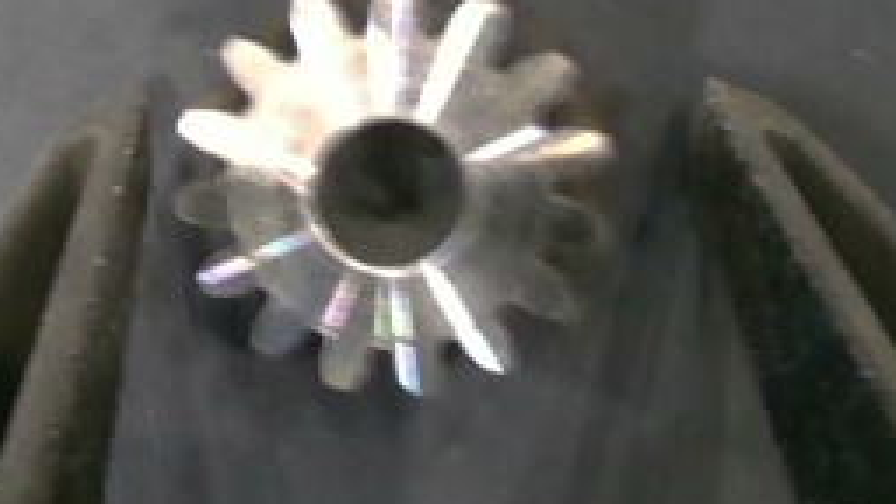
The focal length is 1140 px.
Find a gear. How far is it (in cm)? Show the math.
Pixel: (393, 208)
Opposite edges: (225, 169), (577, 199)
Apparent span = sqrt((577 - 225)^2 + (199 - 169)^2) = 353 px
Real span ≈ 3.6 cm
Distance = focal length * real span / apparent span = 1140 * 3.6 / 353 = 11.6 cm
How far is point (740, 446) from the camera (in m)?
0.139
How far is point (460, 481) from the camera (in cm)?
14.4
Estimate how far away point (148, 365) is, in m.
0.145
